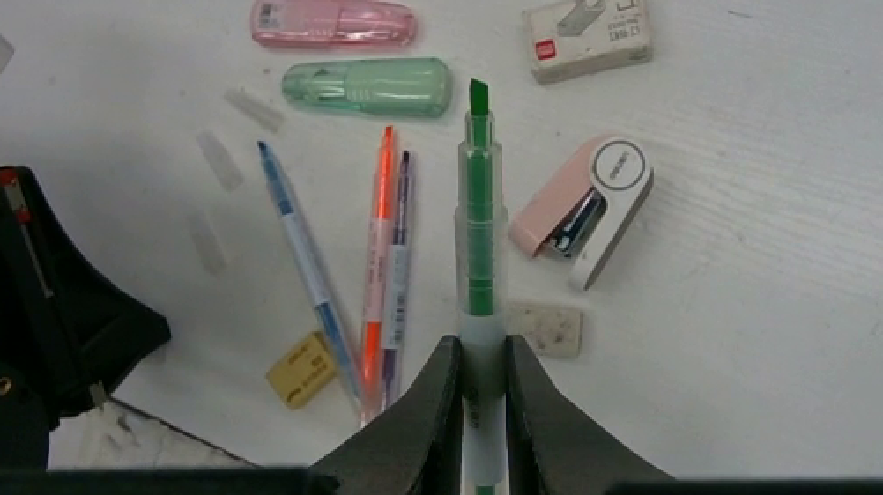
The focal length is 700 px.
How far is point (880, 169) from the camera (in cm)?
28.6
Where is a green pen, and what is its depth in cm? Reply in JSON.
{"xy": [480, 217], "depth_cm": 13.1}
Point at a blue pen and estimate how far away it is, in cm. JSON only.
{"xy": [298, 238], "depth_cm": 33.6}
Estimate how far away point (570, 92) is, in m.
0.32
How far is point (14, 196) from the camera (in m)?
0.25
